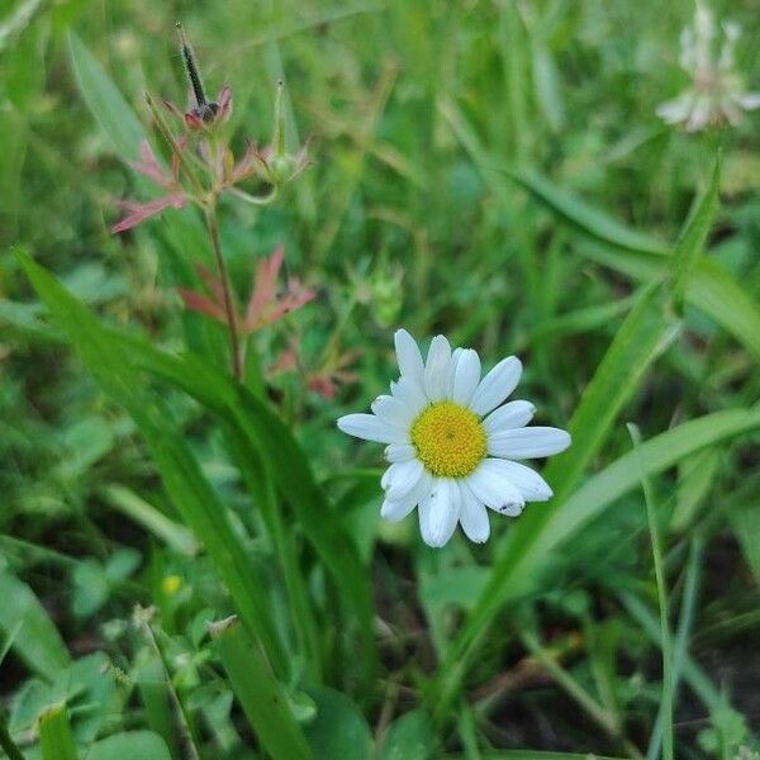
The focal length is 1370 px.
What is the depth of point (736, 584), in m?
0.33
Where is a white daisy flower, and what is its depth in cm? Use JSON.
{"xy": [455, 441], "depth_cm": 26.0}
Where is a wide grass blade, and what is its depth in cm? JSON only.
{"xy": [186, 474], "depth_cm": 27.6}
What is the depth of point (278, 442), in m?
0.28
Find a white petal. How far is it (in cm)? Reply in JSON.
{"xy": [528, 442], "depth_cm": 25.8}
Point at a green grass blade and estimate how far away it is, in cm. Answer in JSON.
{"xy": [166, 455], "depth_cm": 27.2}
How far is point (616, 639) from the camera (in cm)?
31.4
